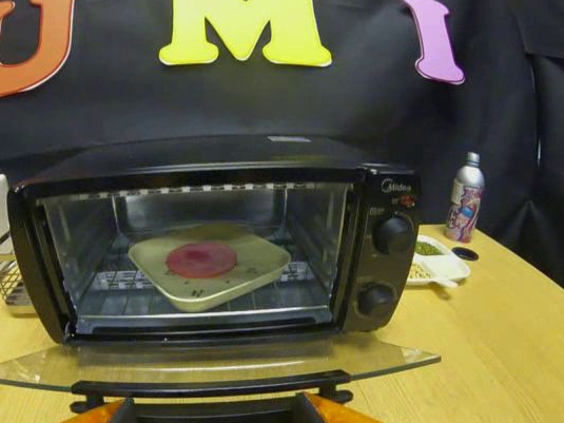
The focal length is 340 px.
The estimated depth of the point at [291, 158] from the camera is 246 mm.
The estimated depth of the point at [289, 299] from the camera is 302 mm.
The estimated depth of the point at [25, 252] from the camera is 199 mm.
